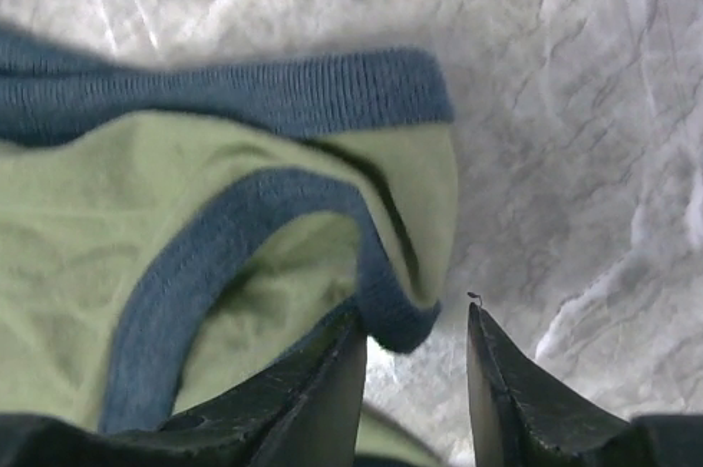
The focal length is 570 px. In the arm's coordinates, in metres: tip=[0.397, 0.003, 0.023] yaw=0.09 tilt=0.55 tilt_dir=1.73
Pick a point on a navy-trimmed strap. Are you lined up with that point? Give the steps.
Navy-trimmed strap: at (170, 304)
Spot straight below the gripper: (414, 321)
Offset right in the picture ≈ -0.054 m
Offset up in the picture ≈ 0.013 m
Picture right, in the arm's axes = (cos(yaw), sin(yaw)) = (cos(0.09), sin(0.09)) = (0.996, 0.090)
Picture up, in the arm's axes = (-sin(yaw), cos(yaw)) = (-0.090, 0.996)
Move = offset right × picture right + offset up × picture up = -0.054 × (0.996, 0.090) + 0.013 × (-0.090, 0.996) = (-0.055, 0.008) m
Target = tip + move = (0.397, 0.003) + (-0.055, 0.008) = (0.342, 0.011) m
Length of the move = √((-0.055)² + 0.008²) = 0.056 m
Lined up (within 0.02 m)? 0.056 ≥ 0.02, so no
